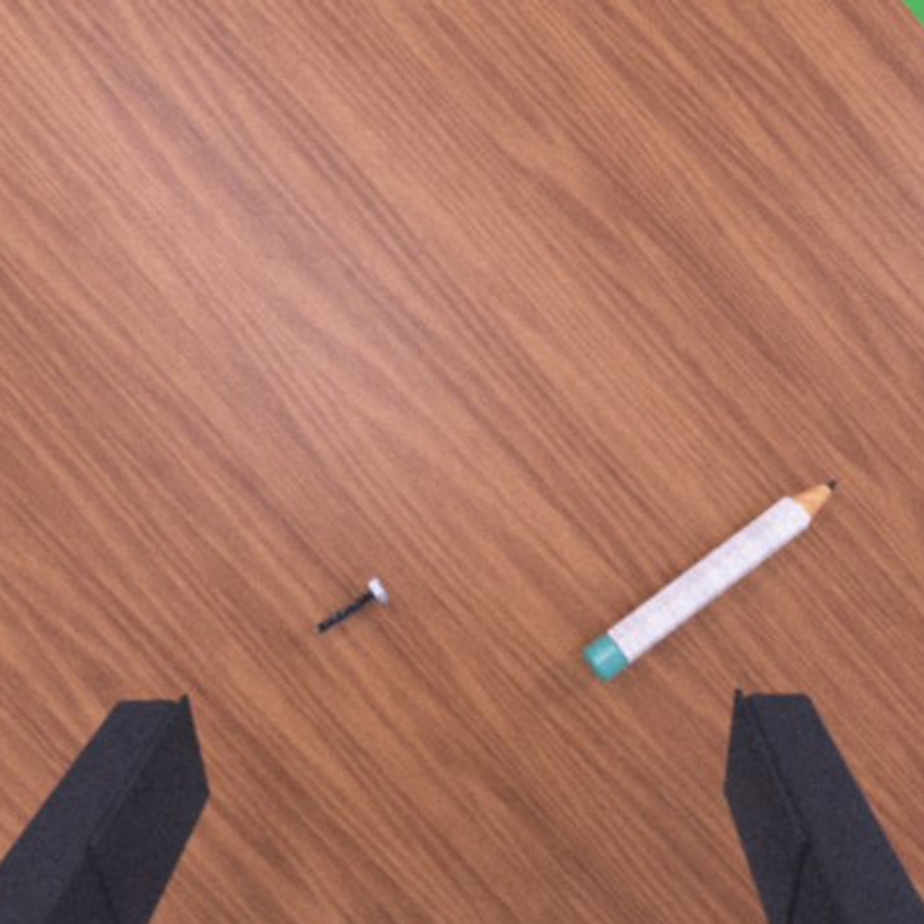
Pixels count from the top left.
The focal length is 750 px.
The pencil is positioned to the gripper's right.
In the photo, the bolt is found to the left of the gripper.
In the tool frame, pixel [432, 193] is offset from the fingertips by one inch to the left, three inches up and five inches forward.
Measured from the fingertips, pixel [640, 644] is three inches away.
